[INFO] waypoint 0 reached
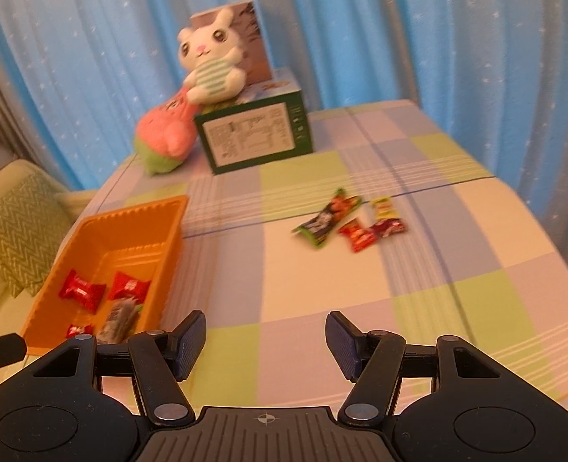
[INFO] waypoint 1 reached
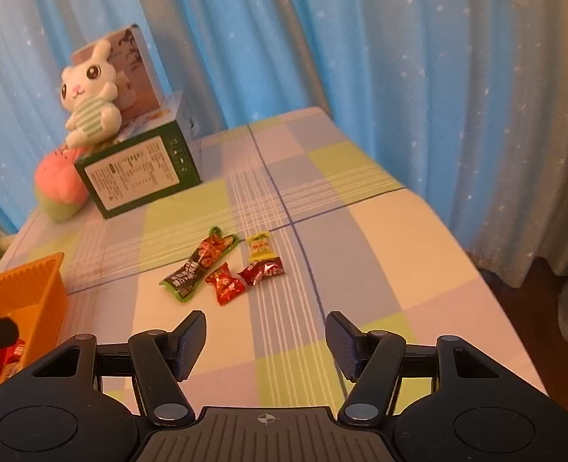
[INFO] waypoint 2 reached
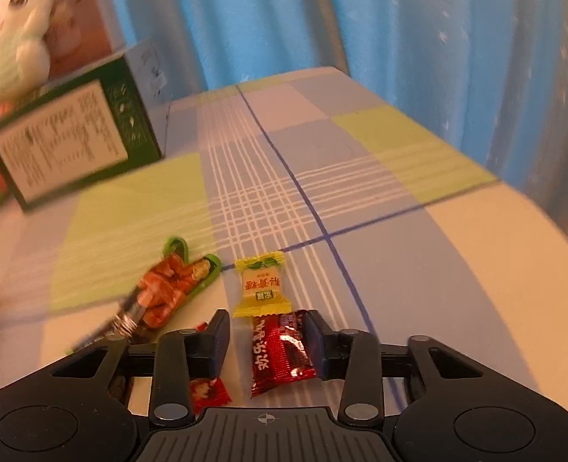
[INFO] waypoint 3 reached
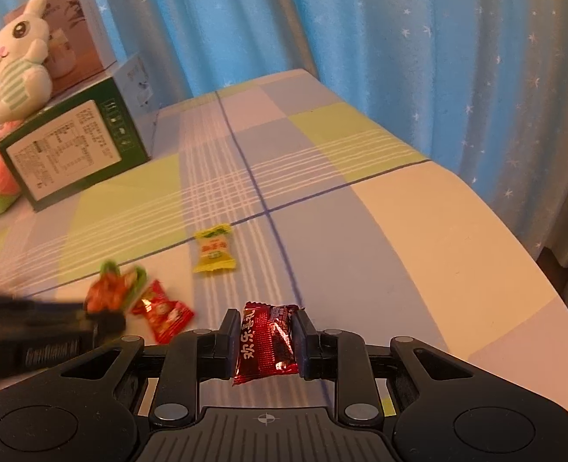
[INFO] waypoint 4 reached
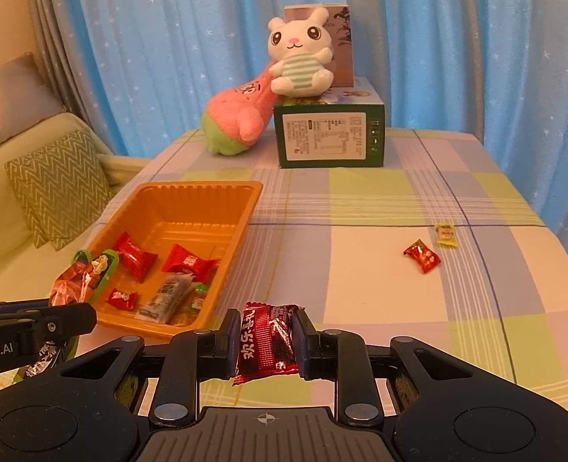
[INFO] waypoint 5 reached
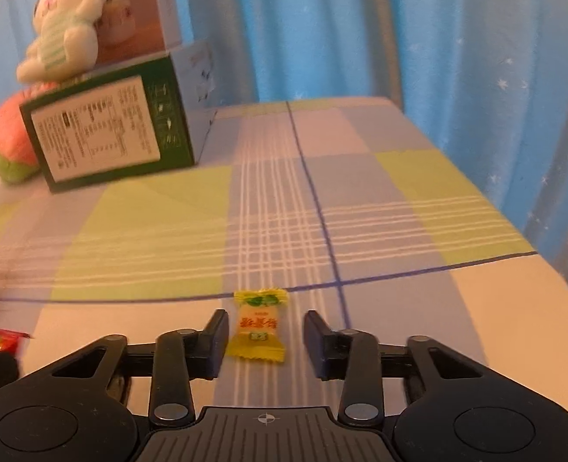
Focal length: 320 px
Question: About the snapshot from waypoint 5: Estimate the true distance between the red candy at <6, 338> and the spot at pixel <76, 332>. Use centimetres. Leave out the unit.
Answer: 8.0

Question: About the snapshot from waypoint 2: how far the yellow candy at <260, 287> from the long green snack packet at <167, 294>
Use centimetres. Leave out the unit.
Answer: 5.5

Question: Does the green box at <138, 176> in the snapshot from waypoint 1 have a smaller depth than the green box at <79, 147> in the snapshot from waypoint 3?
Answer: no

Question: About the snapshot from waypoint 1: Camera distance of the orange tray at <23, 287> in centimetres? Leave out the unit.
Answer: 39.1

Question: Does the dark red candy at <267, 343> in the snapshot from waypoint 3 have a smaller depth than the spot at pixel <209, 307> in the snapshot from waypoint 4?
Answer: yes

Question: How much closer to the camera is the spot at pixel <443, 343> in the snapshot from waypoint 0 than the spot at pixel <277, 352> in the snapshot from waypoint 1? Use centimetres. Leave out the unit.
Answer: 21.0

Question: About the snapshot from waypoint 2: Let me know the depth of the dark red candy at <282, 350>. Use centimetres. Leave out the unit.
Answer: 13.6

